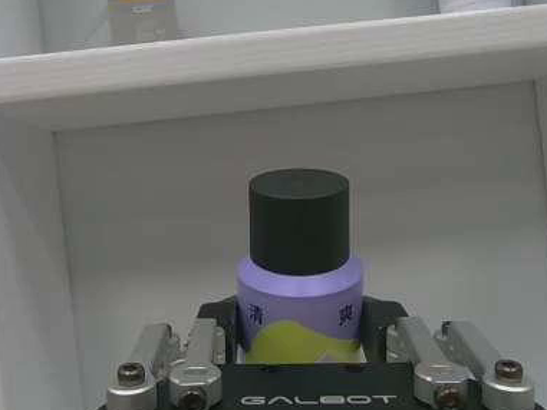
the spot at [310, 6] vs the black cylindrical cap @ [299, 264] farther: spot at [310, 6]
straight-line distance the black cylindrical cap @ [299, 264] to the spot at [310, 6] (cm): 17.6
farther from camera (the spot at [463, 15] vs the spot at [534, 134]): spot at [534, 134]
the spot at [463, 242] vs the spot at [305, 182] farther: spot at [463, 242]
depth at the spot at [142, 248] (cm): 30.8
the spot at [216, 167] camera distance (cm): 30.8
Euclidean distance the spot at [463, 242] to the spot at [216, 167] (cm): 14.3
